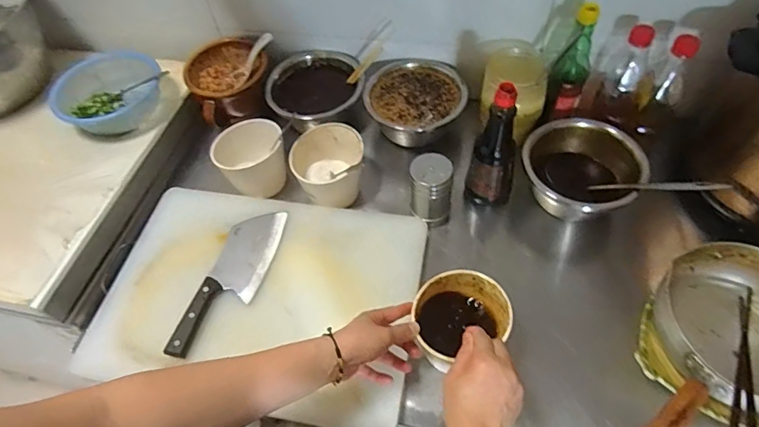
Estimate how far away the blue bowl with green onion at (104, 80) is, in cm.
84.3
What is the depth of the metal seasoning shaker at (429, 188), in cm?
70.9
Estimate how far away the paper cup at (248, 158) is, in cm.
78.4
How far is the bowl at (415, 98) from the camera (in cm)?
83.5
